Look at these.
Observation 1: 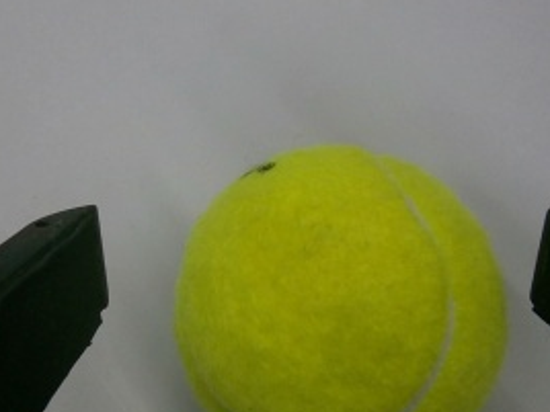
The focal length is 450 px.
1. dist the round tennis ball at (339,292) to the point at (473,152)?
Straight line: 10.4 centimetres.
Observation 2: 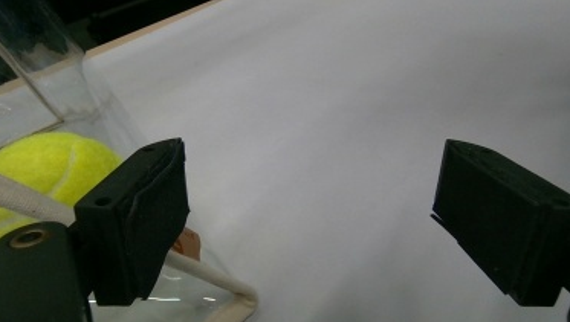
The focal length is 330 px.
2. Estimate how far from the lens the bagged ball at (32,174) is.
It's roughly 12.8 centimetres from the lens.
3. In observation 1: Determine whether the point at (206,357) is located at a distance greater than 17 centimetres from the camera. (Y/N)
N
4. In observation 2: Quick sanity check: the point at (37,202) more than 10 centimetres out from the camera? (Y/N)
N
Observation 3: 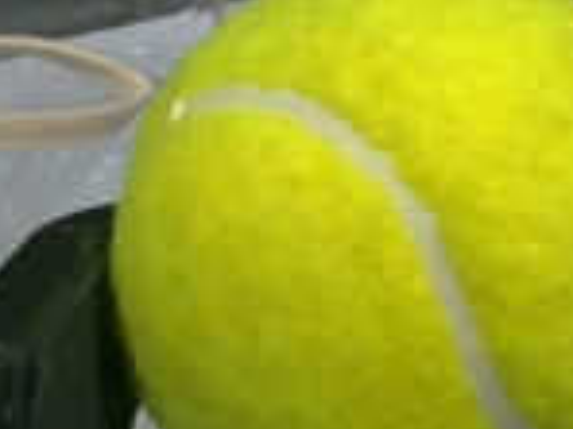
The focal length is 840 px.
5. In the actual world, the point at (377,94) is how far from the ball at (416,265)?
That's roughly 1.4 centimetres.
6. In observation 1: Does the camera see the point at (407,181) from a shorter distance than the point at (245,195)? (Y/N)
N
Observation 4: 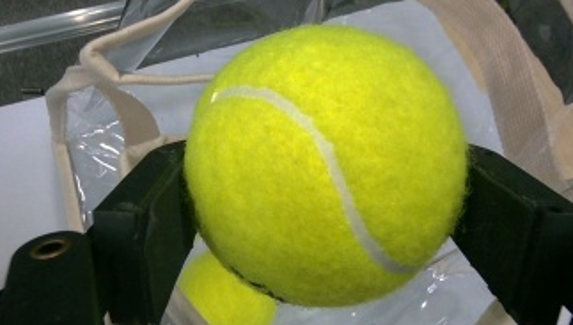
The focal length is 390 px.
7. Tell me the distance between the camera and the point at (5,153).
Roughly 31.6 centimetres from the viewpoint.
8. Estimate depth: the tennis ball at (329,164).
About 6.7 centimetres.
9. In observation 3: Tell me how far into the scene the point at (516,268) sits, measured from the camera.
I'd say 6.6 centimetres.
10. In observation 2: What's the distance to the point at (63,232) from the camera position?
I'd say 6.4 centimetres.
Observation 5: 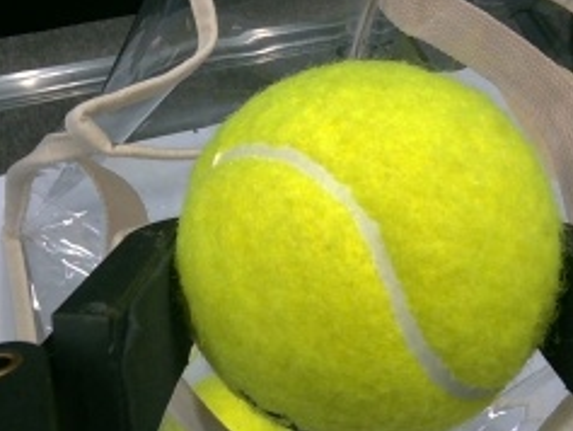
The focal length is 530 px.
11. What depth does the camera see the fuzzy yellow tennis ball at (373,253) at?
Depth: 6.6 centimetres.
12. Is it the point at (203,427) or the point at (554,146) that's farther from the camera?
Probably the point at (554,146).
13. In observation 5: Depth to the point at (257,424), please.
Roughly 24.2 centimetres.
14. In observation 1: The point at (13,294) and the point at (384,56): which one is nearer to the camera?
Going with the point at (13,294).
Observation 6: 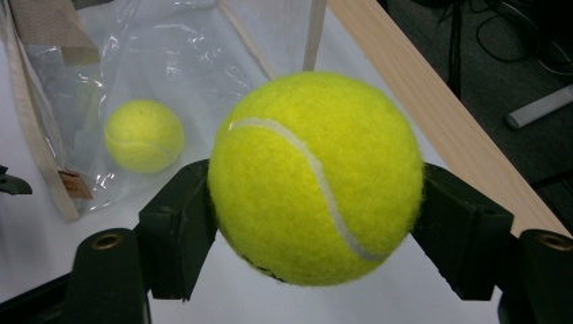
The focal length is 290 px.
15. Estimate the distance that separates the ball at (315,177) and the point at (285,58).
It's about 32.5 centimetres.
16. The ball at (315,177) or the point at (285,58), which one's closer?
The ball at (315,177), it seems.
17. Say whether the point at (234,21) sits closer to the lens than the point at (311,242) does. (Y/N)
N
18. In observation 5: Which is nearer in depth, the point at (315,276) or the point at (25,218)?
The point at (315,276) is closer to the camera.
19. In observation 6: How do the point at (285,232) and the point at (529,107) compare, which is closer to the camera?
The point at (285,232).
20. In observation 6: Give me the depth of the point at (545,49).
It's about 133.7 centimetres away.
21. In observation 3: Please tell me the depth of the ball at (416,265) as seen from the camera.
6.6 centimetres or so.
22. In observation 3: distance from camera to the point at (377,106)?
Depth: 6.9 centimetres.
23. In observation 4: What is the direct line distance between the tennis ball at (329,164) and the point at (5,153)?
Around 34.5 centimetres.
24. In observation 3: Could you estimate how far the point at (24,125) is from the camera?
It's about 23.1 centimetres away.
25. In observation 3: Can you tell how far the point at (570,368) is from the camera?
Depth: 6.8 centimetres.
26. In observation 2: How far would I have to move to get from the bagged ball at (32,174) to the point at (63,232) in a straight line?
approx 8.4 centimetres
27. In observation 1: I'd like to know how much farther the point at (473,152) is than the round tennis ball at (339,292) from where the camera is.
Roughly 8.2 centimetres farther from the camera.
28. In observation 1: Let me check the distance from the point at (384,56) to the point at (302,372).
Straight line: 13.0 centimetres.
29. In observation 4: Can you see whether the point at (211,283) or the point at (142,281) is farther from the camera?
The more distant is the point at (211,283).
